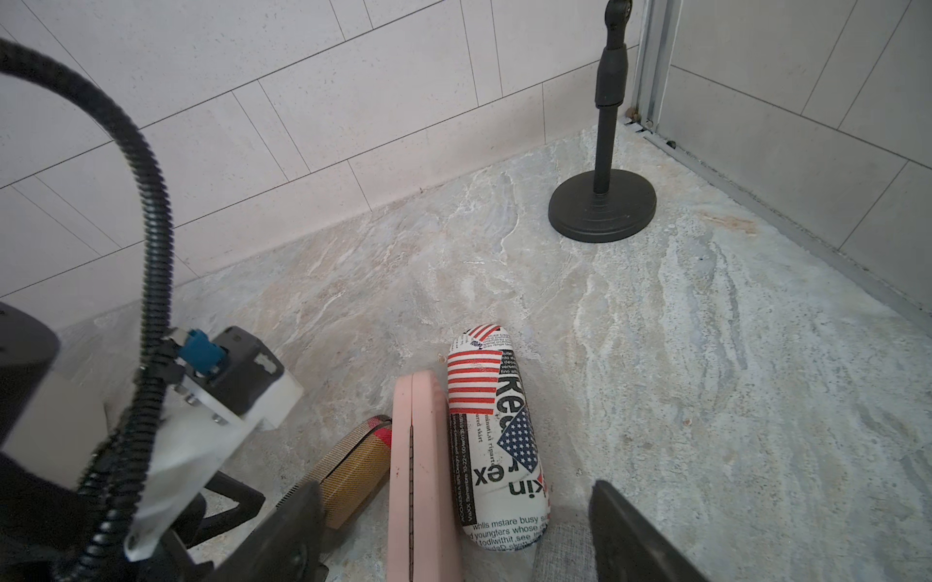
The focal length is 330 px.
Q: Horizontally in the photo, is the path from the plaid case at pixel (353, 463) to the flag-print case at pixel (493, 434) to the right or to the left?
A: Right.
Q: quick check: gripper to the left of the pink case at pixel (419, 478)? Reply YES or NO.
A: NO.
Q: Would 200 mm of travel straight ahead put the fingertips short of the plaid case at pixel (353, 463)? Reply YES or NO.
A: NO.
